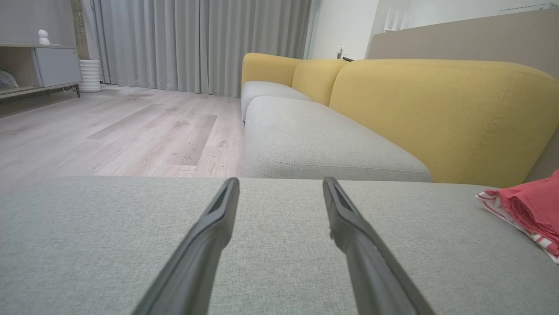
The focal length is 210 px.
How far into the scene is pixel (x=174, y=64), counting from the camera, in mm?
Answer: ~3093mm
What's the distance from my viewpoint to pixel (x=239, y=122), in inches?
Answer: ~81.2in
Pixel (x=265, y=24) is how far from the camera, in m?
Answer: ~3.079m
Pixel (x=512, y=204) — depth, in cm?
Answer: ~31.9cm
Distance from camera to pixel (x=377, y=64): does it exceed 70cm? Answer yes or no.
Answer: yes
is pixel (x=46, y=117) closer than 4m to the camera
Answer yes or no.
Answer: yes
